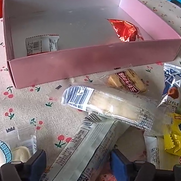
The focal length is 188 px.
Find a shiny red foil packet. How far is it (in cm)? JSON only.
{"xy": [125, 30], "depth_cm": 26.2}
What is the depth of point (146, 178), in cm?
8.2
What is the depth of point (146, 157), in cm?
17.5
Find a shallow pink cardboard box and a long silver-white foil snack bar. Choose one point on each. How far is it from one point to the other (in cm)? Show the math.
Shallow pink cardboard box: at (94, 63), depth: about 22.4 cm
Long silver-white foil snack bar: at (79, 161), depth: about 13.2 cm
Difference across the image: about 9.7 cm
Depth difference = 22.4 - 13.2 = 9.2 cm
Straight-line distance = sqrt(difference across the image^2 + depth difference^2) = sqrt(9.7^2 + 9.2^2) = 13.4 cm
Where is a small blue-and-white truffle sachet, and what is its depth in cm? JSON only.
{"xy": [174, 88], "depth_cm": 17.9}
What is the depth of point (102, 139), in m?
0.15
